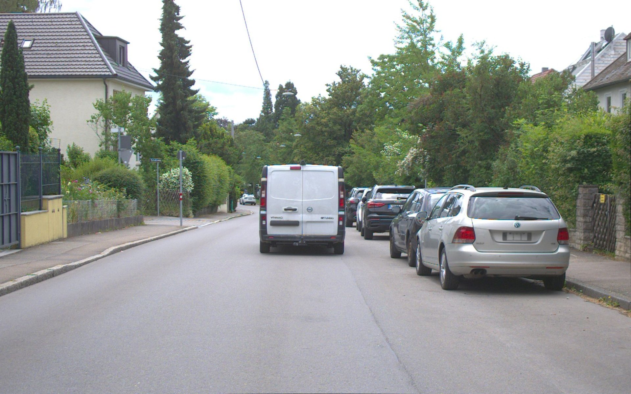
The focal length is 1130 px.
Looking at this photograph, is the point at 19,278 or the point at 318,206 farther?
the point at 318,206

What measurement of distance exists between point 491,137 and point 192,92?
43945 millimetres

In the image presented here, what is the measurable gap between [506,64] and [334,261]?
15605mm

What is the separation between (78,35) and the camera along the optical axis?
63150mm

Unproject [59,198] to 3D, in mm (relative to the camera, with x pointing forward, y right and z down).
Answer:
(27088, -6110, 127)

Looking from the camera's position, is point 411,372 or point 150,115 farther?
point 150,115

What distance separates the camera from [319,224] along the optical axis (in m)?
23.3

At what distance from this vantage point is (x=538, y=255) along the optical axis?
15.2 metres

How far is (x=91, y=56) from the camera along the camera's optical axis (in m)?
61.4

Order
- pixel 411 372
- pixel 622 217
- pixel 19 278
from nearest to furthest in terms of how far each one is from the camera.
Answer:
pixel 411 372 < pixel 19 278 < pixel 622 217

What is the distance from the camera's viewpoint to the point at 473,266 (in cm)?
1522

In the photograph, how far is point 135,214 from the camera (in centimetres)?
4026

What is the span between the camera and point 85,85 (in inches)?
2388

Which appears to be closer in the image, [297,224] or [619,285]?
[619,285]

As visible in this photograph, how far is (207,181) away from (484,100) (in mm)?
31204

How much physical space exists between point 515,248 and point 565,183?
10387 millimetres

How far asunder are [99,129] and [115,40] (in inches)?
232

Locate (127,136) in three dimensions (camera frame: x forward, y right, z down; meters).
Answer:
(56.78, -9.39, -2.82)

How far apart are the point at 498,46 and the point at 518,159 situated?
519 cm

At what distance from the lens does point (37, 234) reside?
25054 millimetres

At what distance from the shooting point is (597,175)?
2348cm

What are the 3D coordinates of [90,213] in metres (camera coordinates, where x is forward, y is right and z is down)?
(31.57, -6.25, 0.59)

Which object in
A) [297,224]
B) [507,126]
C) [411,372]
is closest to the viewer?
[411,372]
